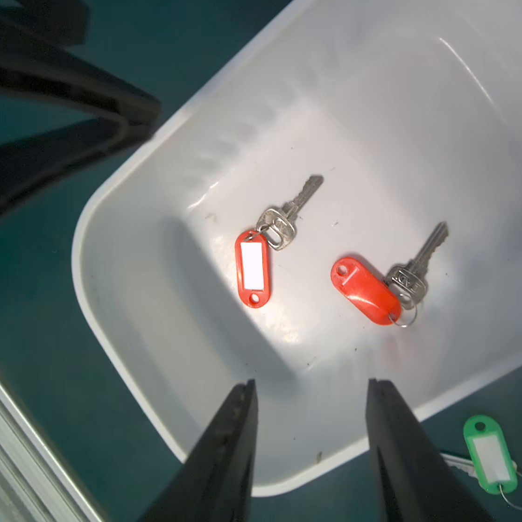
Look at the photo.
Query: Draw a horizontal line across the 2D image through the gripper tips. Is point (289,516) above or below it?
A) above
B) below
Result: B)
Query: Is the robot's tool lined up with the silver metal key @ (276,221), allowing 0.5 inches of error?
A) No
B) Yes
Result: A)
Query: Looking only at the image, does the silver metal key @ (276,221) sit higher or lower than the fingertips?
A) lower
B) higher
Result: B)
